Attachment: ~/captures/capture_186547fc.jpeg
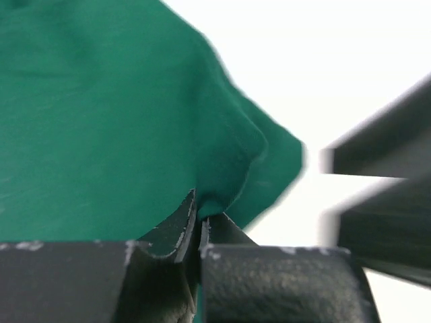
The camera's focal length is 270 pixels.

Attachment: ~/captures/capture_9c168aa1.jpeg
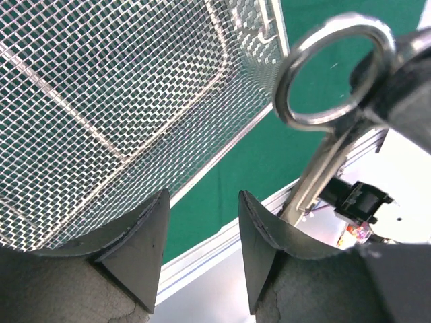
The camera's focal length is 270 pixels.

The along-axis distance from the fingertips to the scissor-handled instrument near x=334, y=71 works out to 12.0 inches.
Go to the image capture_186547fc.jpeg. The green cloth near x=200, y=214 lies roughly 1.8 inches from the fingertips.
